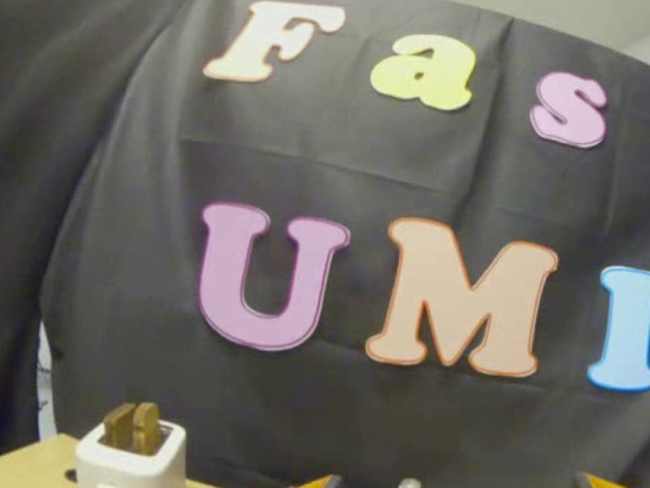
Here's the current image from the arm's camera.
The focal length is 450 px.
Say the depth of the spot at [356, 208]. A rough figure will do. Reply in plain English.
Answer:
96 centimeters, roughly.
How far apart, point to point, are the spot at [513, 358] and the spot at [322, 409]? A rough figure will do. Reply in plain English.
Answer:
Roughly 40 centimeters in a straight line.
How far off is the spot at [227, 35] from whoever took this picture? A rough figure will do. Reply in plain English.
Answer:
117 centimeters or so.
Range to the spot at [322, 409]? A rough figure will do. Reply in plain English.
Answer:
Approximately 84 centimeters.
Is the spot at [345, 372] in excess of 42 centimeters from the lens? Yes or no?
Answer:
yes
Camera distance of the spot at [280, 368]? A rough figure will do. Reply in plain English.
Answer:
88 centimeters.
depth of the spot at [513, 358]
A rough figure will do. Reply in plain English.
Answer:
I'd estimate 82 centimeters.
